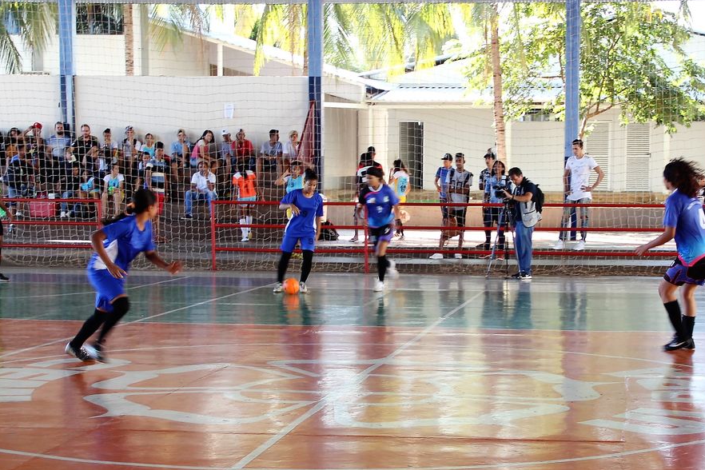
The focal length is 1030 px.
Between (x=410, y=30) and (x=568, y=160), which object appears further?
(x=410, y=30)

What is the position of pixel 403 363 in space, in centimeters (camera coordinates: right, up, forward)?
(50, -127, 1014)

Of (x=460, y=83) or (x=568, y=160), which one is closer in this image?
(x=568, y=160)

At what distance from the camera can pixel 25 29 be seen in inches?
1415

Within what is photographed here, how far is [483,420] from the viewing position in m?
7.70

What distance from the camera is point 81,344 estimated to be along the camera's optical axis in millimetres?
10145

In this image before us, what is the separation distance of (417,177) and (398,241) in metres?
10.4

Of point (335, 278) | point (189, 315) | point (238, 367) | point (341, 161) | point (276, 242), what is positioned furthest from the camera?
point (341, 161)

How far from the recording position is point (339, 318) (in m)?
13.4

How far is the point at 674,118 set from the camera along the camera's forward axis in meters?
29.9

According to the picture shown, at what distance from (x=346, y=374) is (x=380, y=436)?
2.32 m

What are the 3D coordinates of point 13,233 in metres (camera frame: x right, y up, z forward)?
(-7.70, 0.04, 23.48)

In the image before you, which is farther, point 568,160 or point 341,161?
point 341,161

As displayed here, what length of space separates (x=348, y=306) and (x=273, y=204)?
5608 millimetres

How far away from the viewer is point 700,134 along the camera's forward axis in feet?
108

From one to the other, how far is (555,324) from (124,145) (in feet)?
43.8

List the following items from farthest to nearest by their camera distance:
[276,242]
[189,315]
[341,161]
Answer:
[341,161], [276,242], [189,315]

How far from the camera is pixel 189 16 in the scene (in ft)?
121

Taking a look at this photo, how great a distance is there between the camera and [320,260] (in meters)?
20.7

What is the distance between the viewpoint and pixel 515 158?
109 ft

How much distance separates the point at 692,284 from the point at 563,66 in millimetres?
21247

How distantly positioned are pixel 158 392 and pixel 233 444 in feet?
6.35

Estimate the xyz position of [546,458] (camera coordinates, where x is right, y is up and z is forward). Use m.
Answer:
(1.26, -1.45, 6.62)
